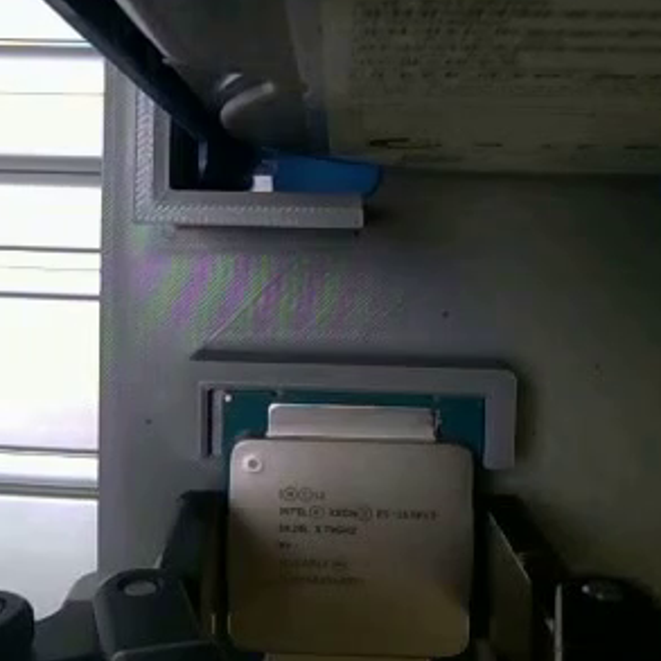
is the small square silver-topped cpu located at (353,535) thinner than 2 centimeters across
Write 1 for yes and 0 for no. 0
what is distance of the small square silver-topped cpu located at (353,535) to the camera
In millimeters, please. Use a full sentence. The distance from the camera to the small square silver-topped cpu located at (353,535) is 146 millimeters.
